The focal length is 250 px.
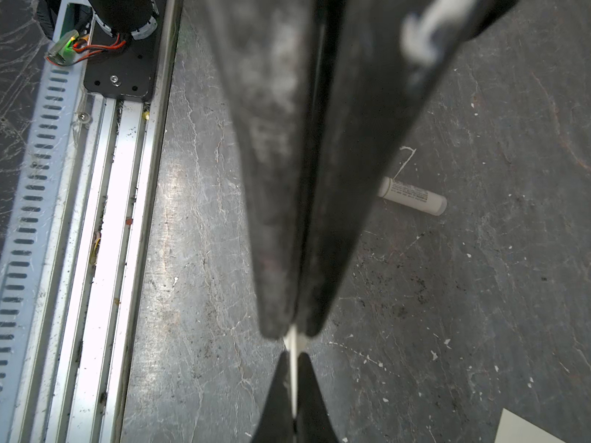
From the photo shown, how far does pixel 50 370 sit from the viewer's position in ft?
0.809

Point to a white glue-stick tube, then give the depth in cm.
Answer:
(413, 196), 31.3 cm

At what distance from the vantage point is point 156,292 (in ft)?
0.893

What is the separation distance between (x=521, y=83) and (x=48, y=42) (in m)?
0.665

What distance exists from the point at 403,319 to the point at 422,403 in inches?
3.66

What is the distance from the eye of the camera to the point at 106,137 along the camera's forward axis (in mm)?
289

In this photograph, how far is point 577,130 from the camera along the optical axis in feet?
1.331

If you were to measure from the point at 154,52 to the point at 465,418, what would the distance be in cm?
56.9

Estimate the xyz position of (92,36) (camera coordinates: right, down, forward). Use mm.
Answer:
(-238, -204, 292)

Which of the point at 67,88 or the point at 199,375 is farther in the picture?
the point at 67,88

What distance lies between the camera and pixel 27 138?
273 mm

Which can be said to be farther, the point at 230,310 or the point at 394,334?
the point at 394,334

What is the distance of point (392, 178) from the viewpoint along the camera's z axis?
0.337 metres

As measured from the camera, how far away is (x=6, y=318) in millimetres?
246

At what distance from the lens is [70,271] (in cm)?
26.2

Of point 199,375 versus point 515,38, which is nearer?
point 199,375

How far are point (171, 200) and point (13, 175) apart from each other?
0.161 m

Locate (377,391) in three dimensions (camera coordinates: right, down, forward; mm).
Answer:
(97, 188, 293)
